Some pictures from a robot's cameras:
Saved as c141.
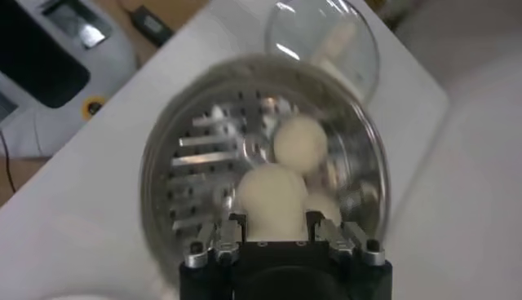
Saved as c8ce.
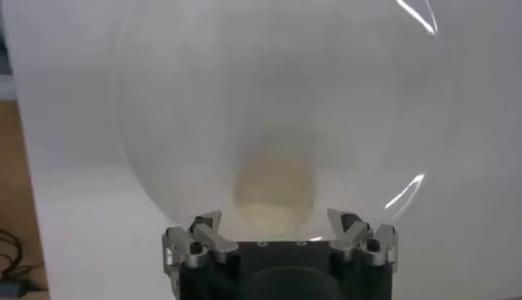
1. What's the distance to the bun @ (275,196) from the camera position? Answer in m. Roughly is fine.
About 0.27 metres.
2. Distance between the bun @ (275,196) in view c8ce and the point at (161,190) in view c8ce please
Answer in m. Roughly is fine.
About 0.11 metres.
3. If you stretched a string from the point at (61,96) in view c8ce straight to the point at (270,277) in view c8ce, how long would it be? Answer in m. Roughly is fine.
About 0.24 metres.
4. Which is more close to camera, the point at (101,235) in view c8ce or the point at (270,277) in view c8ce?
The point at (270,277) in view c8ce.
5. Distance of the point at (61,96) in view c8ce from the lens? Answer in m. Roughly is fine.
About 0.24 metres.
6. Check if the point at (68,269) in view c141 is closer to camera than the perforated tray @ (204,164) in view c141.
No.
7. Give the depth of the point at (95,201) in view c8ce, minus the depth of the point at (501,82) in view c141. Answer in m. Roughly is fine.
-0.40 metres.
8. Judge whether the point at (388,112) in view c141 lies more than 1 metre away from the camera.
No.
